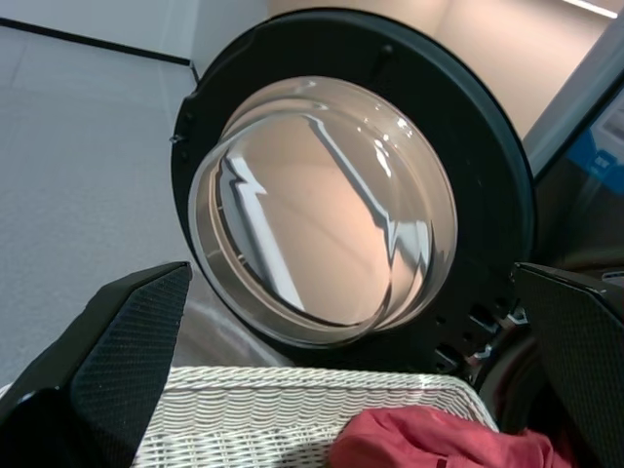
1. How far does the point at (x=325, y=248) lie from the point of view of this shot, in cm? Digits only.
38.4
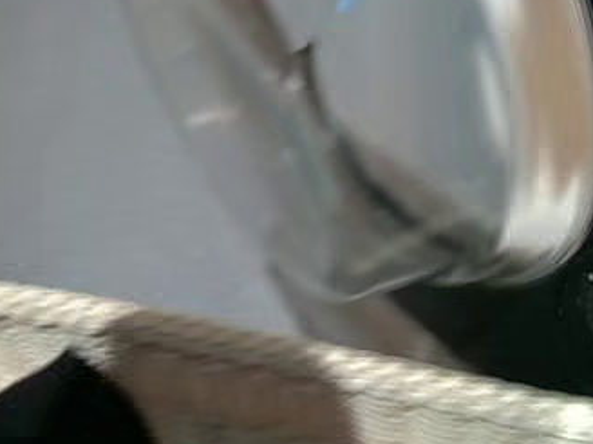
2. How far does the point at (x=257, y=157) lie from the point of view of this shot, in cm? Digits only.
36.0
